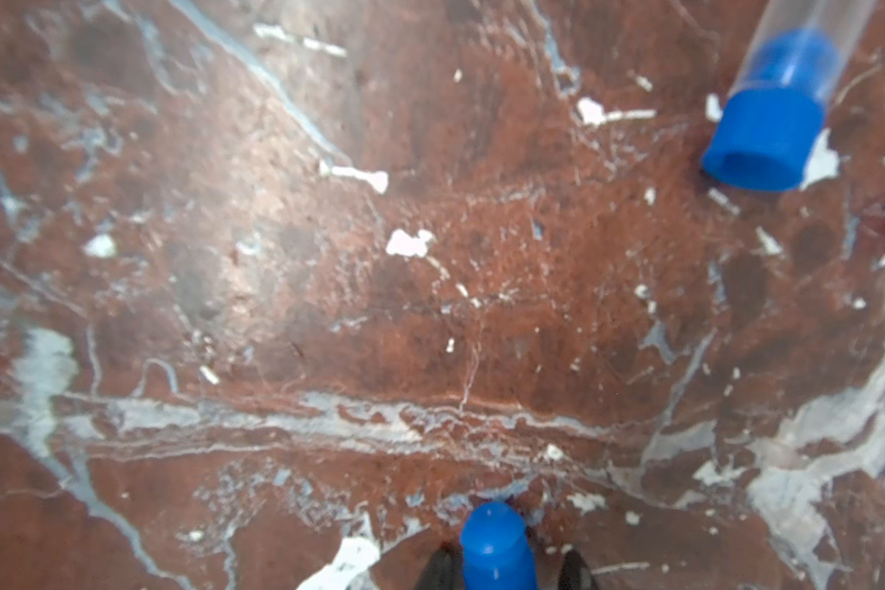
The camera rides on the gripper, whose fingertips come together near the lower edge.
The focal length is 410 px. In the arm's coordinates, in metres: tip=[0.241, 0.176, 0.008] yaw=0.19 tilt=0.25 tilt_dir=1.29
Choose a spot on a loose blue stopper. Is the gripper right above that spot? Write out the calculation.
Loose blue stopper: at (498, 577)
Spot straight below the gripper: (505, 569)
Offset right in the picture ≈ -0.002 m
Offset up in the picture ≈ 0.004 m
Picture right, in the arm's axes = (cos(yaw), sin(yaw)) = (cos(0.19), sin(0.19)) = (0.982, 0.189)
Picture up, in the arm's axes = (-sin(yaw), cos(yaw)) = (-0.189, 0.982)
Move = offset right * picture right + offset up * picture up = -0.002 * (0.982, 0.189) + 0.004 * (-0.189, 0.982) = (-0.003, 0.004) m
Goal = tip + move = (0.241, 0.176) + (-0.003, 0.004) = (0.238, 0.180) m
Length of the move = sqrt((-0.003)^2 + 0.004^2) = 0.005 m
Lined up (within 0.02 m)? 0.005 < 0.02, so yes
